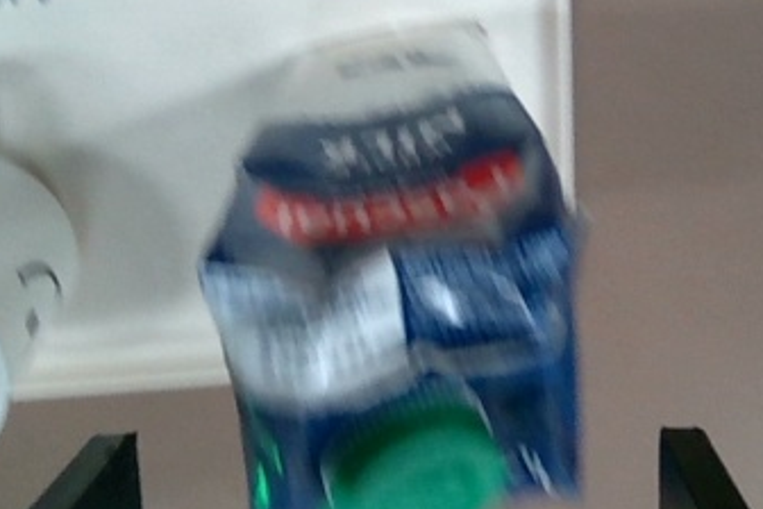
Q: Tell me the horizontal and vertical moves to align the end effector with the milk at pixel 405,316. (Unit: centimetres)
A: Jog 0.2 centimeters right and 2.7 centimeters up.
Q: Guess how far the milk at pixel 405,316 is from the lens. (Unit: centimetres)
A: It's 15.3 centimeters away.
